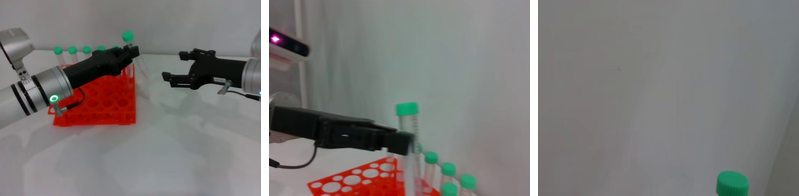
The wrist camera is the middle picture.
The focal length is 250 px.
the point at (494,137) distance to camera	40.8 cm
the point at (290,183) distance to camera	42.9 cm
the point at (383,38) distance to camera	63.7 cm
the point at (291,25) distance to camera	100.0 cm
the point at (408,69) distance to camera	56.9 cm
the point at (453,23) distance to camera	45.2 cm
